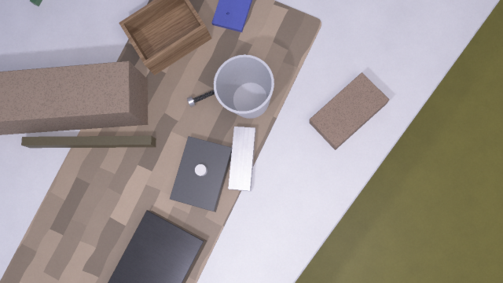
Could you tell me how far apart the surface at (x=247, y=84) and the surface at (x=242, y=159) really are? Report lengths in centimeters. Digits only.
10.9
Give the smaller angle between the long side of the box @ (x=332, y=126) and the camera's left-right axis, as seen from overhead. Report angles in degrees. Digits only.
41
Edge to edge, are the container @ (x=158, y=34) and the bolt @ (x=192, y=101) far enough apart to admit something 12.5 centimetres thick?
No
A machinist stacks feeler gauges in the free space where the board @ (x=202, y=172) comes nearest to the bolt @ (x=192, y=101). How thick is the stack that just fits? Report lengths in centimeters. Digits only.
4.2
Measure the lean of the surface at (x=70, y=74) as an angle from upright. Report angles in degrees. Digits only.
90
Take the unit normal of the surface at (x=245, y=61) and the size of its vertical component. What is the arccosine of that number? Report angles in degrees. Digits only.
81
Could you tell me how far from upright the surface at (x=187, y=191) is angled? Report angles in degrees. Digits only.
90
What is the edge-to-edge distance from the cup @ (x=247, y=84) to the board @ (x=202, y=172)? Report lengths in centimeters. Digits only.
4.4
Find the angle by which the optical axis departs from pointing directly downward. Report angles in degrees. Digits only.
12
